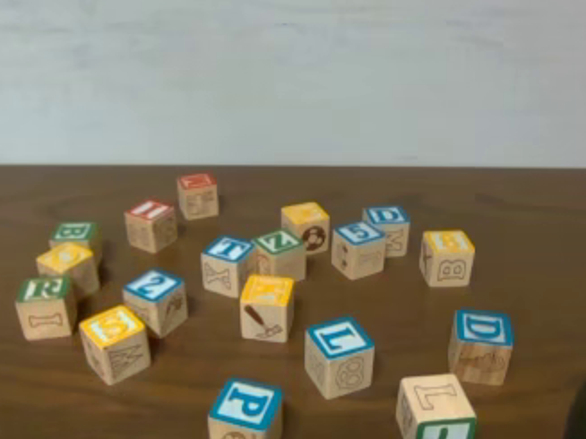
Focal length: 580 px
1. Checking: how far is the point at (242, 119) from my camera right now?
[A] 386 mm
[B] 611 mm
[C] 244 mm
B
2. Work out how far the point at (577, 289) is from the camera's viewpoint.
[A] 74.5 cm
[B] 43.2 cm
B
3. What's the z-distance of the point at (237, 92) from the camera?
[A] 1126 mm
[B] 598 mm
B
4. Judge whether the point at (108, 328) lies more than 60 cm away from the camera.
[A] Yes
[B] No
B
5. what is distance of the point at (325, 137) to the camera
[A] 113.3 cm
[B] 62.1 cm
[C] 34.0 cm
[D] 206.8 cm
B
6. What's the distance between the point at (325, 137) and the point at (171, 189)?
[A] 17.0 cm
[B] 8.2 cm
A
